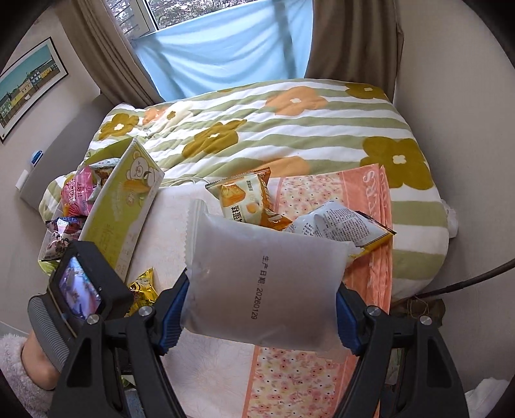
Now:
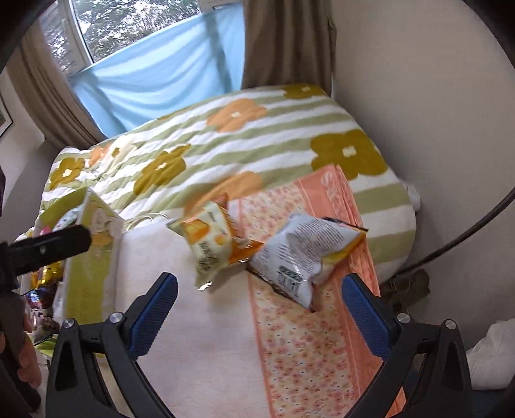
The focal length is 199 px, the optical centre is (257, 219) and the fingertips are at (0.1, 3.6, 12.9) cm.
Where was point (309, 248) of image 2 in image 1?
[334, 234]
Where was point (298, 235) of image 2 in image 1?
[326, 219]
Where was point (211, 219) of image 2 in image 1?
[249, 188]
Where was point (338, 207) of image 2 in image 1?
[373, 205]
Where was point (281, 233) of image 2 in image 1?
[310, 214]
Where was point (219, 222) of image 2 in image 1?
[255, 191]
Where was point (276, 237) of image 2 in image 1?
[305, 216]
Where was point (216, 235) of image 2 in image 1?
[249, 203]
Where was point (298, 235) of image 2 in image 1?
[325, 219]
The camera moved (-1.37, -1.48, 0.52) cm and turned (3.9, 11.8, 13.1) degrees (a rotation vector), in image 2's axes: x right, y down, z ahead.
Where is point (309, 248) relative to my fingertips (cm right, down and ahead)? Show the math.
Same point in image 1: (334, 234)
Lens distortion: too large to triangulate
Estimated depth: about 20.7 cm
Right of the camera: about 5.6 cm
Down from the camera: about 3.1 cm
Offset = (right, down, depth) - fingertips = (5.6, 3.1, 20.7) - (0.1, 3.6, 12.9) = (5.5, -0.5, 7.8) cm
If I closed now, would that point be between the fingertips? no
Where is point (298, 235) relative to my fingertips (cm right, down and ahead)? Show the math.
Same point in image 1: (326, 219)
Lens distortion: too large to triangulate
Estimated depth: about 20.9 cm
Right of the camera: about 4.4 cm
Down from the camera: about 1.8 cm
Offset = (right, down, depth) - fingertips = (4.4, 1.8, 20.9) - (0.1, 3.6, 12.9) = (4.3, -1.8, 8.0) cm
If I closed now, would that point be between the fingertips? no
